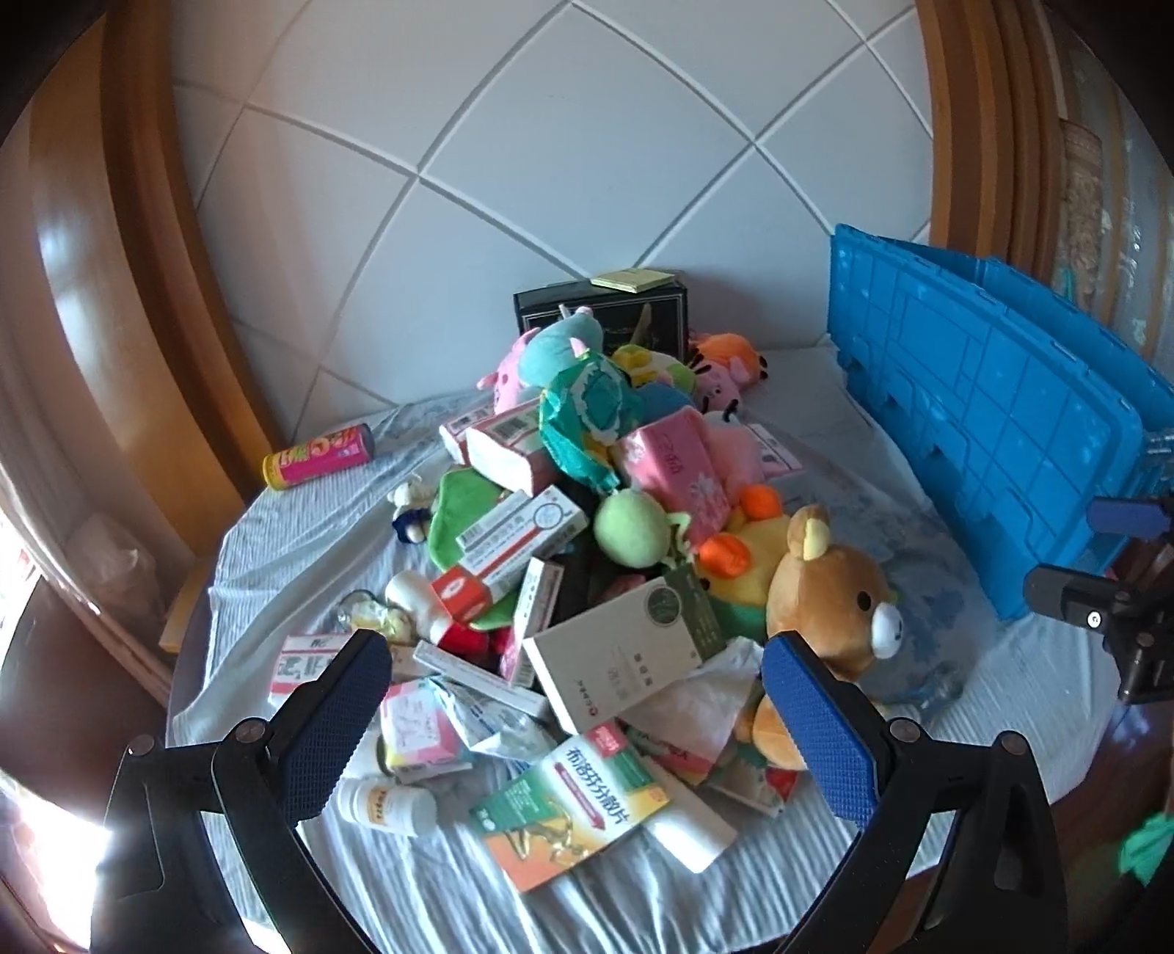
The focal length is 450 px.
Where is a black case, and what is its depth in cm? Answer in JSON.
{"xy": [617, 310], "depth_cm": 67.0}
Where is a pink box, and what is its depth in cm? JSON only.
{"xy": [662, 459], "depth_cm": 37.5}
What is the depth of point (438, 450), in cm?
69.4
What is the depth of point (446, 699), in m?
0.325
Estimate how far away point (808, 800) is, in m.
0.282
